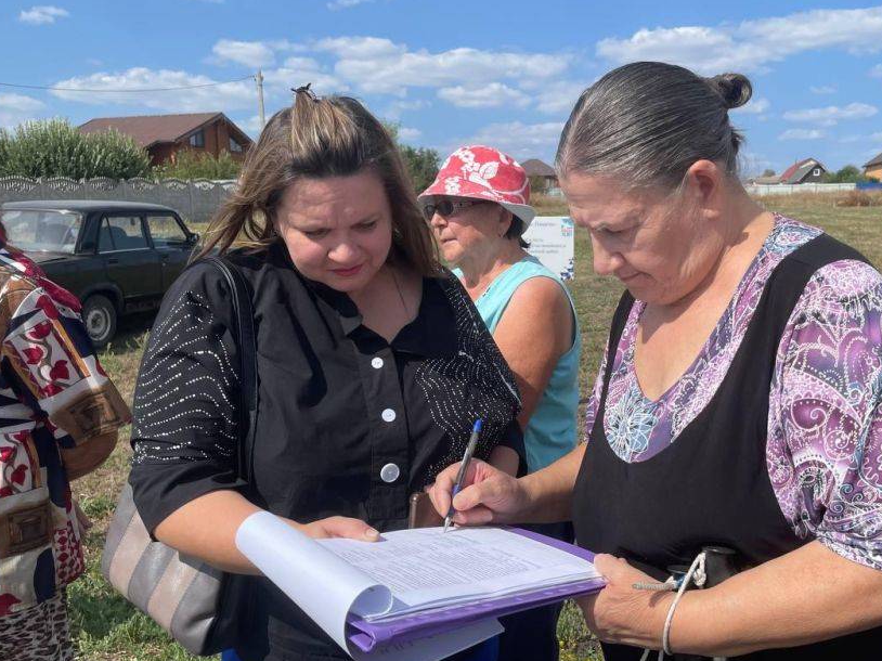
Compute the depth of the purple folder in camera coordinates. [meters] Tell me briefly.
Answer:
Somewhere near 1.71 meters.
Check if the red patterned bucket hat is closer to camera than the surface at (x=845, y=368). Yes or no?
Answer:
no
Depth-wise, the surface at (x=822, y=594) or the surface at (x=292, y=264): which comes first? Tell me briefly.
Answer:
That would be the surface at (x=822, y=594).
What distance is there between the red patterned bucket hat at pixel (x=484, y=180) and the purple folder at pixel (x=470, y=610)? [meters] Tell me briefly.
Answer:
~1.25 meters
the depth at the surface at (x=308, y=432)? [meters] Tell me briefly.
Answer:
1.92 meters or so.
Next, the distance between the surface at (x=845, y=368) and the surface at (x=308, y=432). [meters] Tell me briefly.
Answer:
Estimated: 0.79 meters.
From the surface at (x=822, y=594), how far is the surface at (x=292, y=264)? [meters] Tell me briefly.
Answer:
Best guess: 0.96 meters.
